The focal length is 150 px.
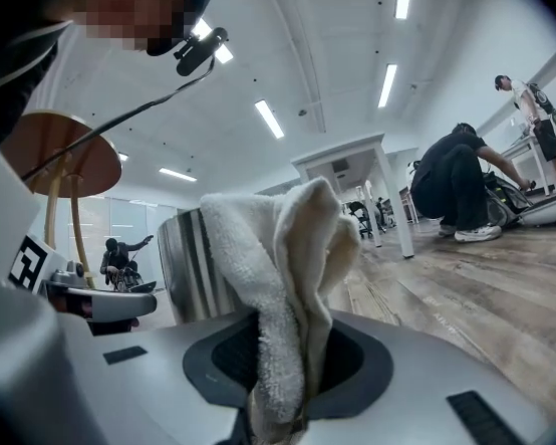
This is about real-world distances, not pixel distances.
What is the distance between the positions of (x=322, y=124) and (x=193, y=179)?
420.0cm

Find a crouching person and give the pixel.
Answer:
[457, 186]

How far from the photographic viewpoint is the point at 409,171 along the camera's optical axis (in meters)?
2.723

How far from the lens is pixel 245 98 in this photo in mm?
2918

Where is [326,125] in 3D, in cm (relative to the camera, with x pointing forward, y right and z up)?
(400.0, 141.4, 294.3)

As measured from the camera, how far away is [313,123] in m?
3.949

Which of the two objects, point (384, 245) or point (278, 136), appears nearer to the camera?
point (384, 245)

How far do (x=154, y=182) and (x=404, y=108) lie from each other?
787.1 cm

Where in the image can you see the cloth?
[281,266]

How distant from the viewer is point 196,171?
5036mm

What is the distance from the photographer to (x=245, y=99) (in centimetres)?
294.5

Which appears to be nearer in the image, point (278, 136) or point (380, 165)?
point (380, 165)

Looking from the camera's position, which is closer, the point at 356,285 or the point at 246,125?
the point at 356,285

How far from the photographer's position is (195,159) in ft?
15.098

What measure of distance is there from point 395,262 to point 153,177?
586.8 cm

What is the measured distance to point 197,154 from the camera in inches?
171.82

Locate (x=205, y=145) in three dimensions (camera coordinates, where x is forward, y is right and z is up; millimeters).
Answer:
(4096, -2187, 2321)

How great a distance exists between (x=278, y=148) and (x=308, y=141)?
1.003m

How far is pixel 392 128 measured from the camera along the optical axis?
3.525 meters
